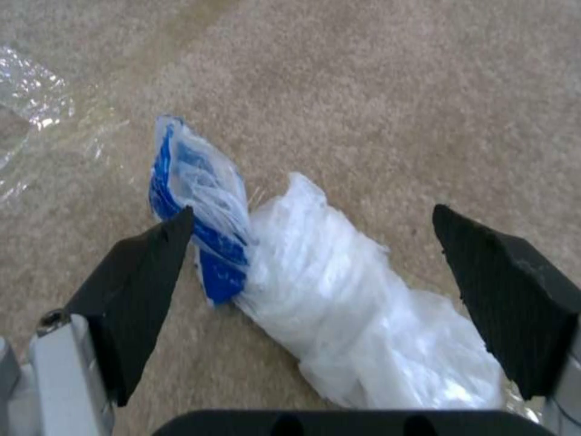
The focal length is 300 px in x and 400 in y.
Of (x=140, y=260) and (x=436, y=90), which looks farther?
(x=436, y=90)

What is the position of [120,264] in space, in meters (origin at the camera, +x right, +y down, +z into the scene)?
(-0.050, 0.010, 0.085)

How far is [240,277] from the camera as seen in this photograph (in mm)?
142

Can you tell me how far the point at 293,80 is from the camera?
10.69 inches

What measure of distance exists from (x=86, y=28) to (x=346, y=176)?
28.5 cm

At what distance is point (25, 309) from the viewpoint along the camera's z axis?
16.0 centimetres

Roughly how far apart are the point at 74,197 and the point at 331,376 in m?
0.189

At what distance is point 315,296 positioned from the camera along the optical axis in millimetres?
130

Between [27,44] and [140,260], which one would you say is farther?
[27,44]

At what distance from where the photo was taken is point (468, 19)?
13.54 inches

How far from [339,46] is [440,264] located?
7.75 inches

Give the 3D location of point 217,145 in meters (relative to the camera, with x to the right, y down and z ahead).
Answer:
(-0.057, -0.042, 0.229)

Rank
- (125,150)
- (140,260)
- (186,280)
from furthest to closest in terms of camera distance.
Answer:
(125,150) > (186,280) > (140,260)

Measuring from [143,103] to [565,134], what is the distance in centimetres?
36.6

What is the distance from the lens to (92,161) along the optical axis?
21.3 centimetres

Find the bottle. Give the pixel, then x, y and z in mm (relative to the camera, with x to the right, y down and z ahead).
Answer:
[338, 304], at (21, 28, 127)

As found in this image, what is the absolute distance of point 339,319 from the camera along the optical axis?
0.416 ft

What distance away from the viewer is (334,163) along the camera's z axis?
0.226 meters
